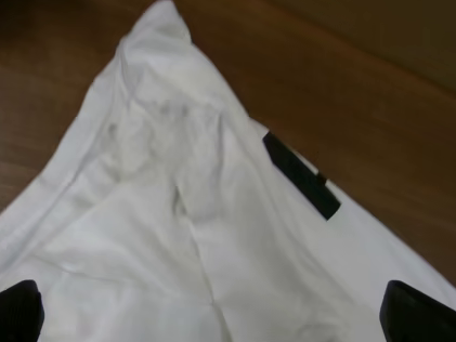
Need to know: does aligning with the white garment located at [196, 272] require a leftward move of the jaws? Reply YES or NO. YES
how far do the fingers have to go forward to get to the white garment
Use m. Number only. 0.117
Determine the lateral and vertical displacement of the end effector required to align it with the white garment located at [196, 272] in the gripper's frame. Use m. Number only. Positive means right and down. -0.012, 0.095
